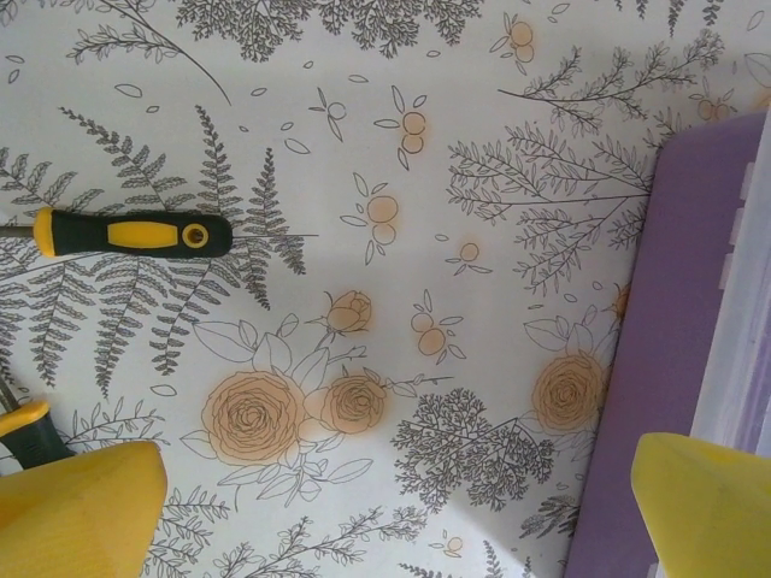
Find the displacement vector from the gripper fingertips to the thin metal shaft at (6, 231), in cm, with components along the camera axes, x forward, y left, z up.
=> (6.4, 13.2, 5.4)
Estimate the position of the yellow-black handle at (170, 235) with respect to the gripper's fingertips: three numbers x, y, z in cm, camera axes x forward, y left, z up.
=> (6.4, 7.6, 5.3)
